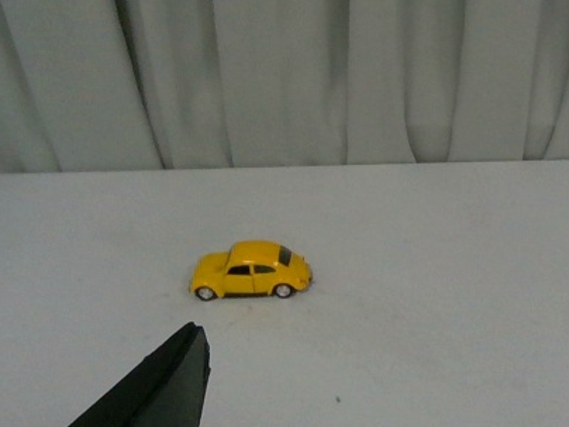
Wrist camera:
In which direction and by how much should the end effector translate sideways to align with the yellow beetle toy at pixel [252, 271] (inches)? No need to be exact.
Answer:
4 inches left, roughly.
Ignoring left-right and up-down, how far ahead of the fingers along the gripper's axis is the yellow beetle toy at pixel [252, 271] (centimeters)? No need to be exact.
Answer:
Around 30 centimeters forward.
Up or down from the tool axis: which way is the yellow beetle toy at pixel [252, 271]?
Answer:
Go down.
